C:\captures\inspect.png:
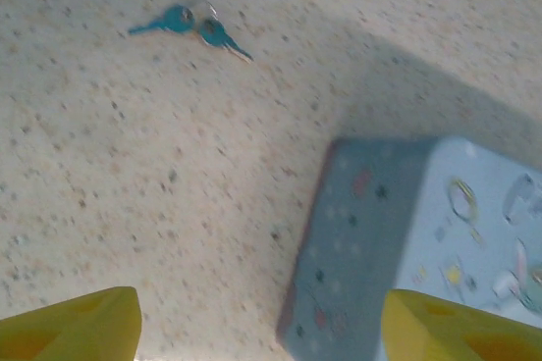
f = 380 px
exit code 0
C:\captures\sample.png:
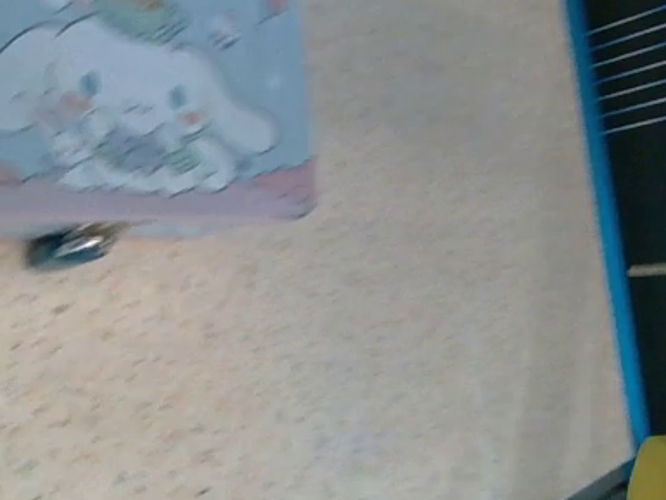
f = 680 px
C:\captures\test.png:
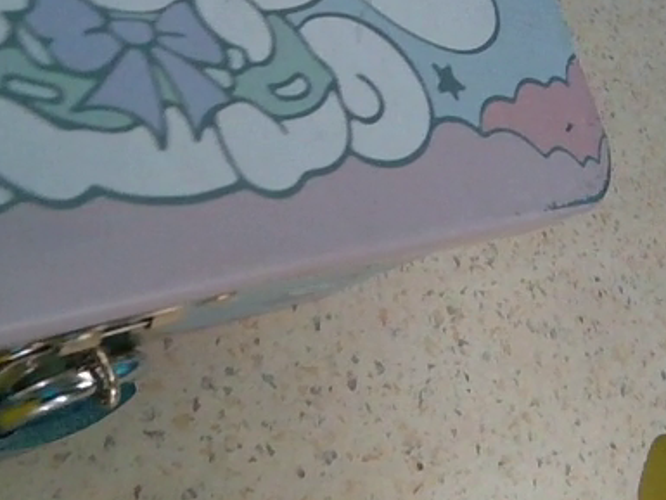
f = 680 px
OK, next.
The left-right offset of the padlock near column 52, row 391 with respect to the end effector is 3.9 cm to the left.
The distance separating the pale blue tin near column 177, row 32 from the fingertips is 6.0 cm.
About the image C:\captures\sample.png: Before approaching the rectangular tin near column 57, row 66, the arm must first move 8.2 cm to the left and 1.8 cm up.
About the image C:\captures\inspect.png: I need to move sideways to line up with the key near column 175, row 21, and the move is 4.1 cm to the left.
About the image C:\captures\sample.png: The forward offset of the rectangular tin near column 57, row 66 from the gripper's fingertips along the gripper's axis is 14.8 cm.
